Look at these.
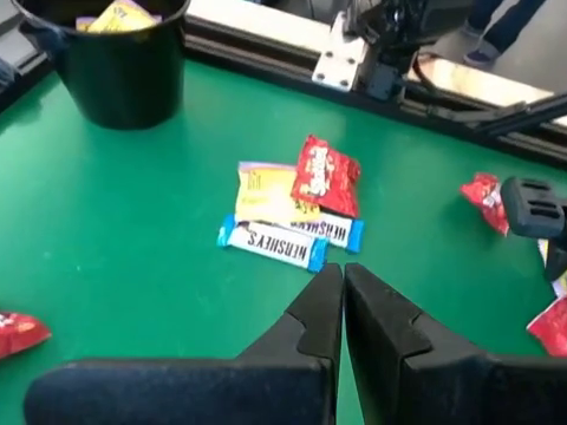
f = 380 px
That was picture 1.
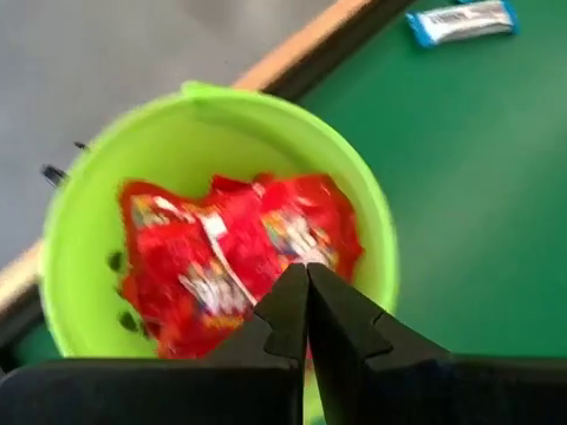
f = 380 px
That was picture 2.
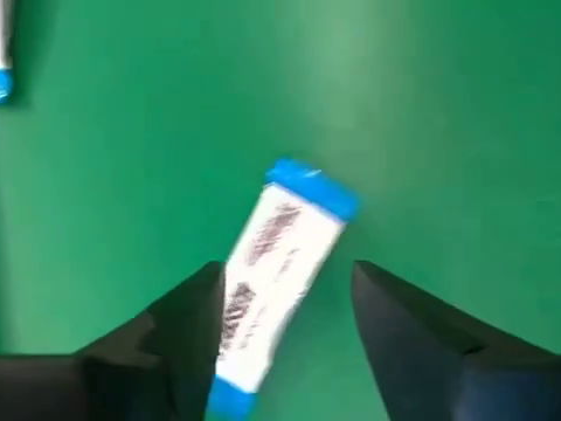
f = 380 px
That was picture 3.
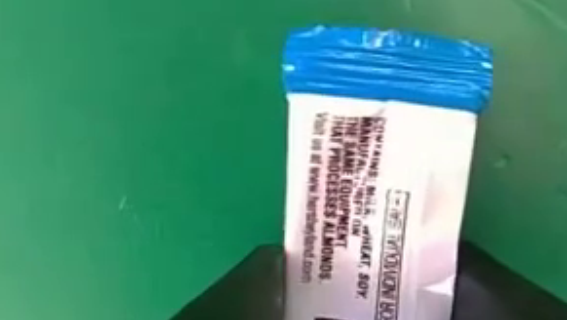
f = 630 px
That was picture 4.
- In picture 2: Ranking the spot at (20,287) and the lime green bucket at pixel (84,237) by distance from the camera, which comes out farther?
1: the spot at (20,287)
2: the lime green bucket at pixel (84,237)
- 1
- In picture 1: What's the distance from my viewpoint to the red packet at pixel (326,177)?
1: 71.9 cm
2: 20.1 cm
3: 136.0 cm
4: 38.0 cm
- 4
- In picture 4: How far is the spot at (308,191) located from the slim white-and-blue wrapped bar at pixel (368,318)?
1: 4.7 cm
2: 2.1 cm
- 2
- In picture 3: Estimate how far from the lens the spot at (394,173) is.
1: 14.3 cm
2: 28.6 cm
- 1
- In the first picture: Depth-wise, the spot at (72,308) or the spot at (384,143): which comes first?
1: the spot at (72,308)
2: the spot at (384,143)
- 1
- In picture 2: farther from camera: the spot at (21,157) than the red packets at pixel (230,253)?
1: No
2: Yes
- 2
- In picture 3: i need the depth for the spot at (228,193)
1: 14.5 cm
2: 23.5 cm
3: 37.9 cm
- 1
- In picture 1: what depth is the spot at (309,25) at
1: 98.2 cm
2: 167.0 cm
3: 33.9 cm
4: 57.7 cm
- 4
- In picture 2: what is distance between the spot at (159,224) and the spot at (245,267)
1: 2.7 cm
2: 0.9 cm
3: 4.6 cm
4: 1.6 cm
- 3
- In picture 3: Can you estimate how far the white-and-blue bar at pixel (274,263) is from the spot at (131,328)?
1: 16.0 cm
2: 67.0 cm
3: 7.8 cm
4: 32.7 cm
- 3
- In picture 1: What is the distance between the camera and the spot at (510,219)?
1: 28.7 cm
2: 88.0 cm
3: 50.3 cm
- 1
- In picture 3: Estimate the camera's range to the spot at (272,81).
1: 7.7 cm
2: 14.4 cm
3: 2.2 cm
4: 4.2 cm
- 2
